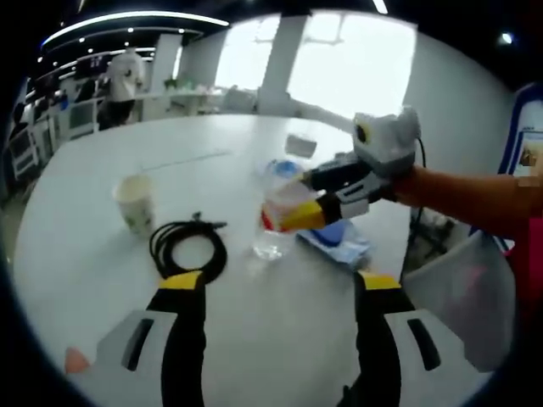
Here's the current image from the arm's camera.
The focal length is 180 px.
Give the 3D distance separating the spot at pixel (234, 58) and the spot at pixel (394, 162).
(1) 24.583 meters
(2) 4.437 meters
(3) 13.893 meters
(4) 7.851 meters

(2) 4.437 meters

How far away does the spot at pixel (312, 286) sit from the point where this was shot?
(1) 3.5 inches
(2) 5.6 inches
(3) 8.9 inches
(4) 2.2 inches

(3) 8.9 inches

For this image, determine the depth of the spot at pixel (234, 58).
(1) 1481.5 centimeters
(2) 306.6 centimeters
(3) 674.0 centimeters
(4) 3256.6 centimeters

(2) 306.6 centimeters

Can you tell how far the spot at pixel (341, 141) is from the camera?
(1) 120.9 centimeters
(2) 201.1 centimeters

(1) 120.9 centimeters

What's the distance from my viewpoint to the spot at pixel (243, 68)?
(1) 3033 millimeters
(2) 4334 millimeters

(1) 3033 millimeters

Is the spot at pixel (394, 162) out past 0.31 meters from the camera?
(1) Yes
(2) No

(2) No

